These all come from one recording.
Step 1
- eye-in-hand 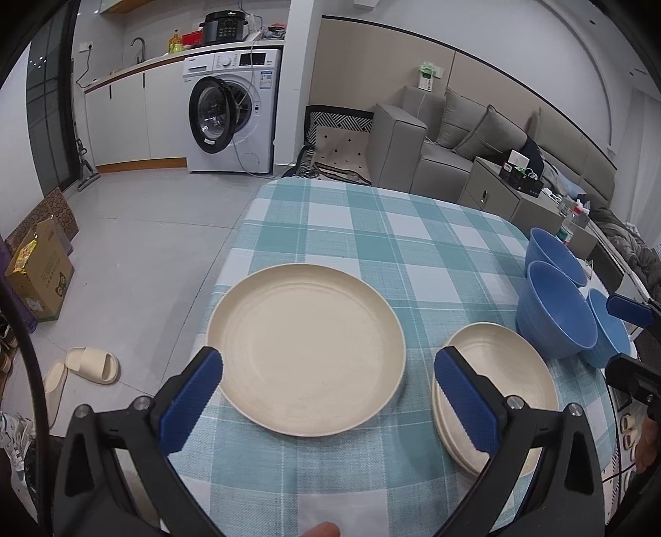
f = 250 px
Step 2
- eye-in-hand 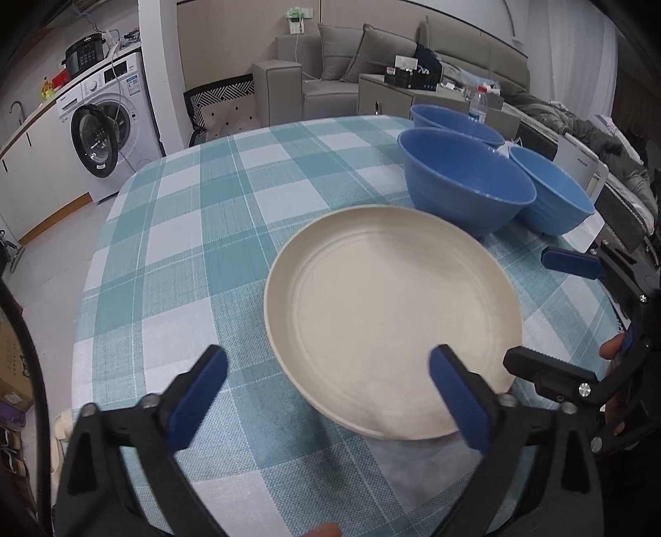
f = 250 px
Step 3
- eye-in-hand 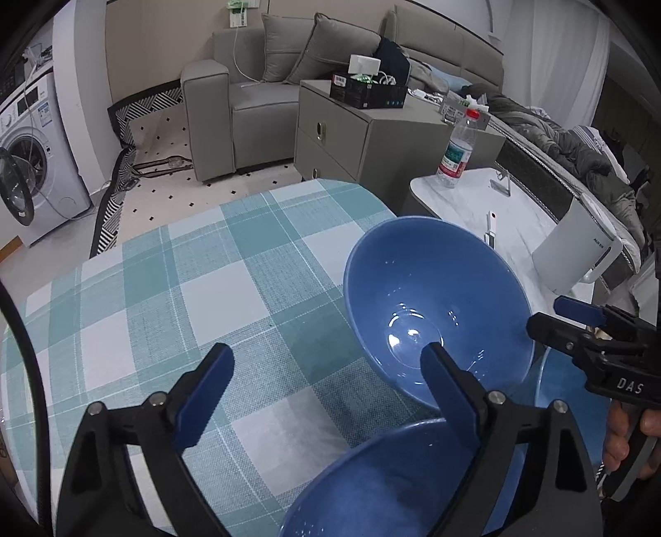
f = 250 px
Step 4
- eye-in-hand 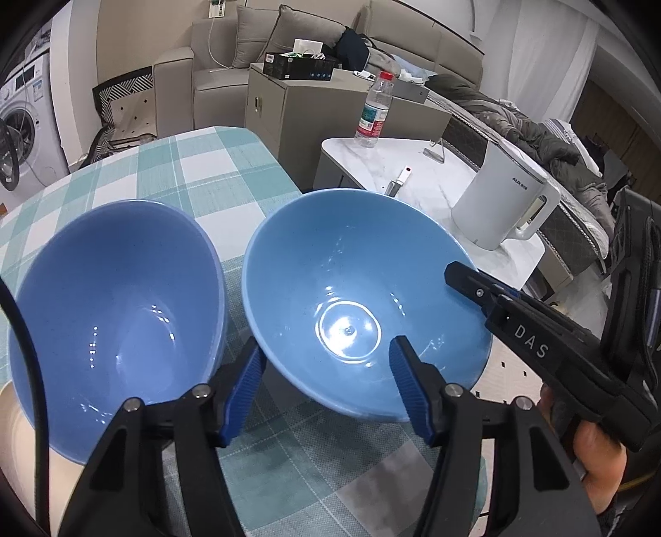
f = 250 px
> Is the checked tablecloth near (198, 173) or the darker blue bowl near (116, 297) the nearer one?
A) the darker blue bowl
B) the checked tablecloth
A) the darker blue bowl
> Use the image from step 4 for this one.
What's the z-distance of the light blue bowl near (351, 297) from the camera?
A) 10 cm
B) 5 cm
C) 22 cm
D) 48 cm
C) 22 cm
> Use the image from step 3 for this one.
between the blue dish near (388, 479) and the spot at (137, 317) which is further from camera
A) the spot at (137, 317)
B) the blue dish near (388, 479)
A) the spot at (137, 317)
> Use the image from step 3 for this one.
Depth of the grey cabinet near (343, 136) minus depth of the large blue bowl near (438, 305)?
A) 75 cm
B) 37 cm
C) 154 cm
B) 37 cm
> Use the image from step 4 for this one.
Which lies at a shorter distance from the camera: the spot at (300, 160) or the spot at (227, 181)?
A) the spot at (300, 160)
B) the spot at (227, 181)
B) the spot at (227, 181)
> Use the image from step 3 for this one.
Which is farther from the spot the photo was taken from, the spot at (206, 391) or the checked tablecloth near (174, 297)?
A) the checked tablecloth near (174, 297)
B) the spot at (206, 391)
A) the checked tablecloth near (174, 297)
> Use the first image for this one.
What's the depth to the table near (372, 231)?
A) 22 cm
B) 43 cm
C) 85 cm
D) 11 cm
B) 43 cm
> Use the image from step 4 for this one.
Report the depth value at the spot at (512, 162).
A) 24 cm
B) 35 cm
B) 35 cm
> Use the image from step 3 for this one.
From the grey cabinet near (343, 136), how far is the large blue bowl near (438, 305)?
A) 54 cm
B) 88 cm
A) 54 cm
